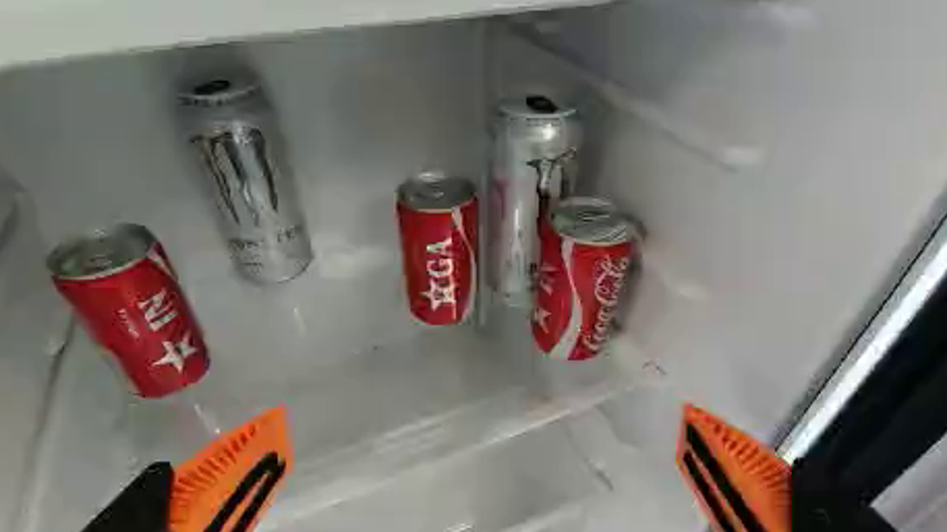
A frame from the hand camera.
Prompt: Would a small pan to the left move the red can @ (135,319) closer to the edge of the picture?
Response: No

Prompt: Should a person facing the camera turn right to look at the tall silver can @ (249,187)?
Response: Yes

